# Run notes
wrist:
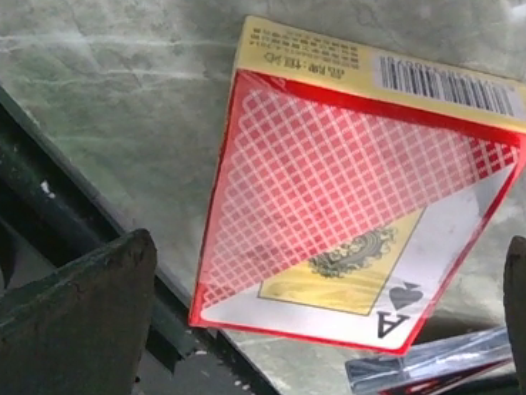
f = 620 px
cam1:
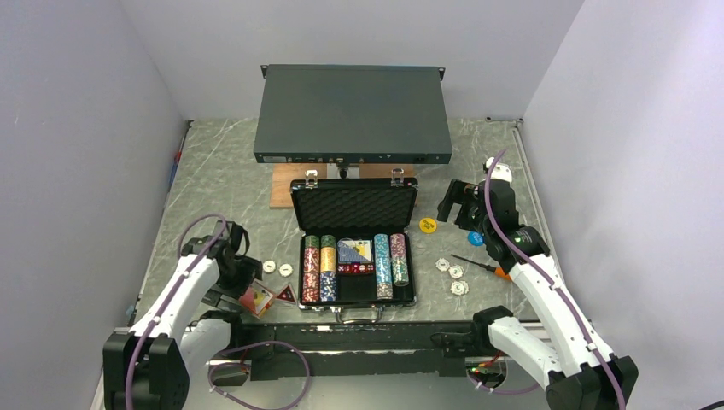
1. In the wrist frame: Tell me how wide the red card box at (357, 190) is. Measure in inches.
about 2.6 inches
